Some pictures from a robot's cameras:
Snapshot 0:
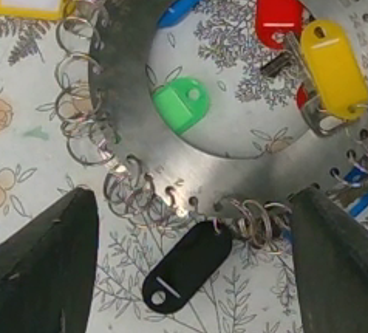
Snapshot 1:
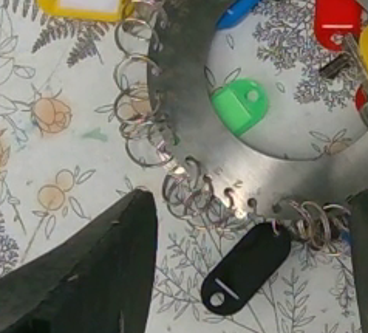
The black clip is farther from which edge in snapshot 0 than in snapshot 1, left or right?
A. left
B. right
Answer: B.
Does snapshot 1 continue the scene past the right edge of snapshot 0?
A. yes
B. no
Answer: B.
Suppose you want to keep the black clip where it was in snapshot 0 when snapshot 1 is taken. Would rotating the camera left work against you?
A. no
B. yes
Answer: B.
